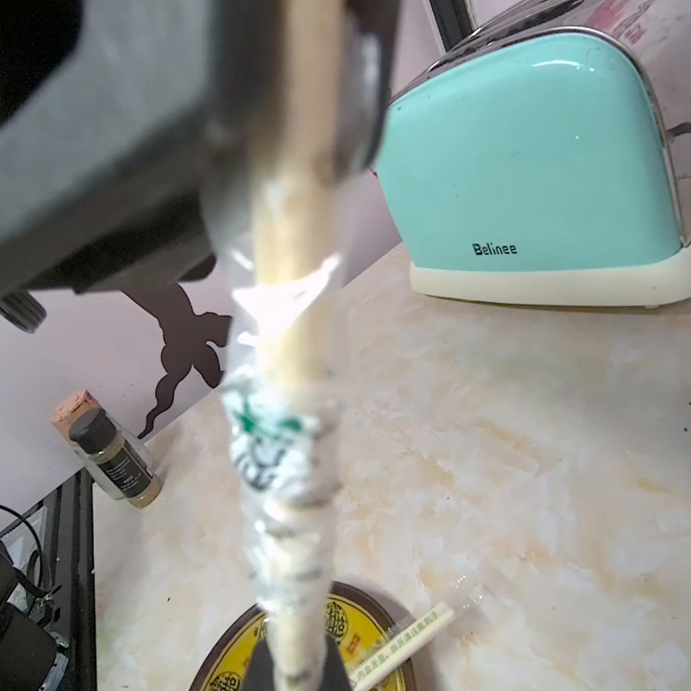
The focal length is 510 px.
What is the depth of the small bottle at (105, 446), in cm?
51.9
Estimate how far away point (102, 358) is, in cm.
67.2
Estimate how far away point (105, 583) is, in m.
0.485
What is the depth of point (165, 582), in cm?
44.2
